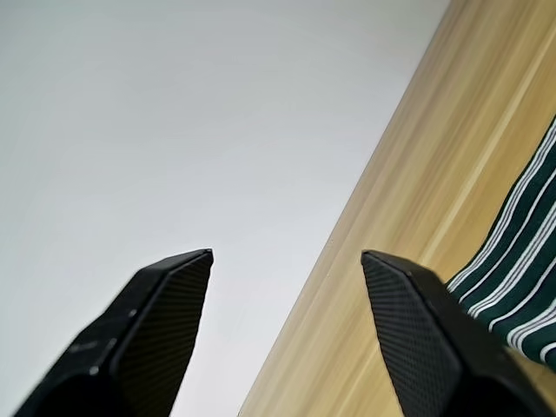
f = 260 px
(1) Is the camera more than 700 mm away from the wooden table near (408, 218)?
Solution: No.
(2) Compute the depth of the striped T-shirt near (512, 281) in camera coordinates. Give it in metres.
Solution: 0.178 m.
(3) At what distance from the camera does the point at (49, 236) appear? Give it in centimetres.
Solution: 53.5 cm.
